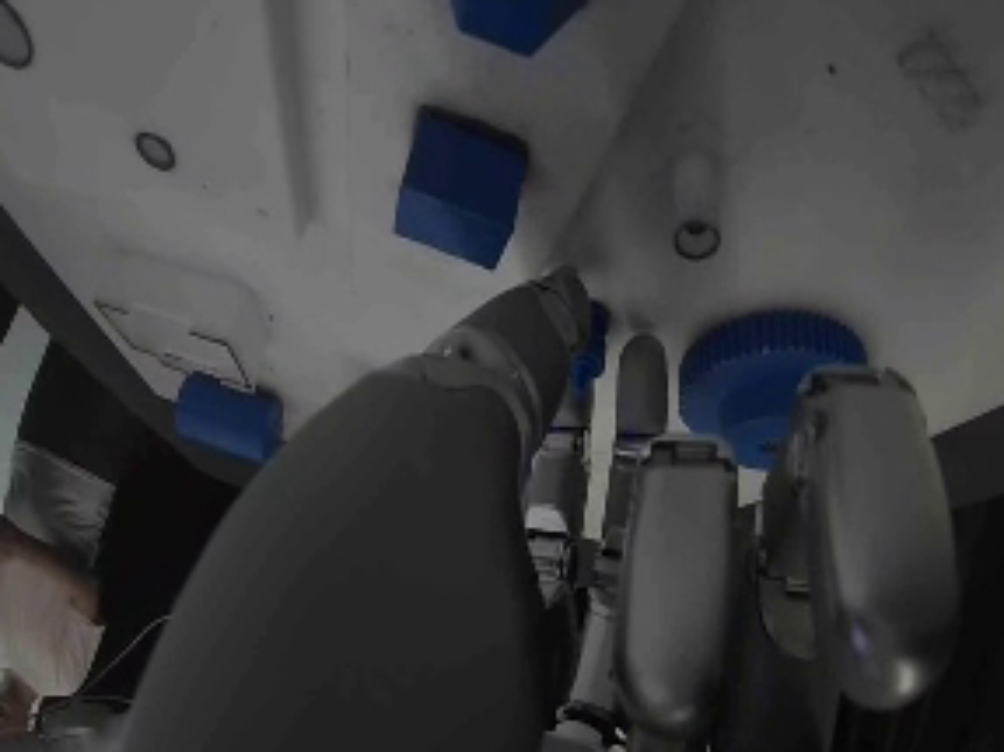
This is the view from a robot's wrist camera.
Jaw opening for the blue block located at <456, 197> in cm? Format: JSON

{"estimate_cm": 2.0}

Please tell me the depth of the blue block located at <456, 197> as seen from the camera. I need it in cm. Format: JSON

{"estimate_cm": 7.9}

